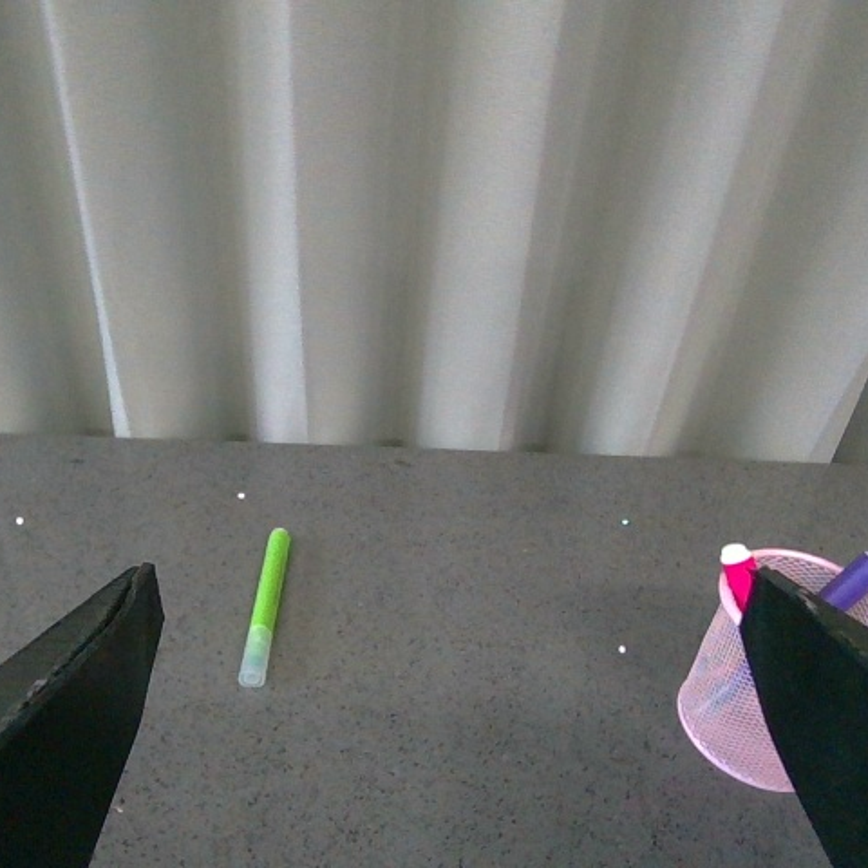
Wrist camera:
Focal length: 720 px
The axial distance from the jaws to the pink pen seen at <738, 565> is 0.220 m.
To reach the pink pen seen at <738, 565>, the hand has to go right.
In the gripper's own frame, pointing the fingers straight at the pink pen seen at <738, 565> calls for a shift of 0.182 m to the right and 0.177 m down.
